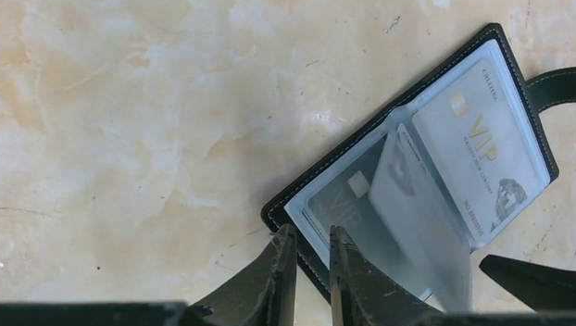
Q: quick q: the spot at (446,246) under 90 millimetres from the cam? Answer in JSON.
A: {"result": false}
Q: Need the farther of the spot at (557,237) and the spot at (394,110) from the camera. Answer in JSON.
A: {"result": "spot at (557,237)"}
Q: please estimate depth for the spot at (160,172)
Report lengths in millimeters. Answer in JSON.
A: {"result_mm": 167}
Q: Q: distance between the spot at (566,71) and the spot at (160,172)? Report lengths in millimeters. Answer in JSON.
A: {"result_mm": 212}
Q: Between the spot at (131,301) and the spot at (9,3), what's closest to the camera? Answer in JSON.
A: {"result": "spot at (9,3)"}
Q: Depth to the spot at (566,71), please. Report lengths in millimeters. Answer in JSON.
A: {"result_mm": 207}
